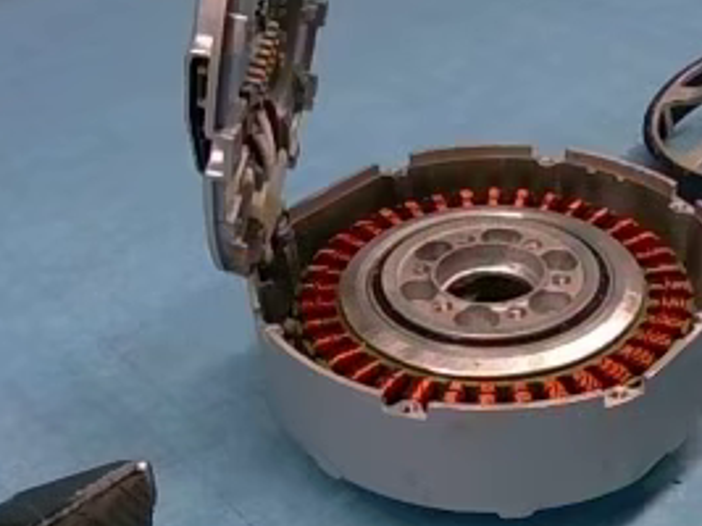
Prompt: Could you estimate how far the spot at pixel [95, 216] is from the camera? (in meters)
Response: approx. 0.276 meters

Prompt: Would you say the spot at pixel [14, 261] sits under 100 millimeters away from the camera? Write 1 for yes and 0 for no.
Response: 0

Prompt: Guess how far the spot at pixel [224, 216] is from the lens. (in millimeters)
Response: approx. 177 millimeters

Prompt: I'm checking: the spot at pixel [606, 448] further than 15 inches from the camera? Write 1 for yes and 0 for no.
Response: 0

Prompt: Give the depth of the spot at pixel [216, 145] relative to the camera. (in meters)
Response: approx. 0.170 meters

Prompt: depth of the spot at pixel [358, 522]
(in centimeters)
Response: approx. 18.2 centimeters

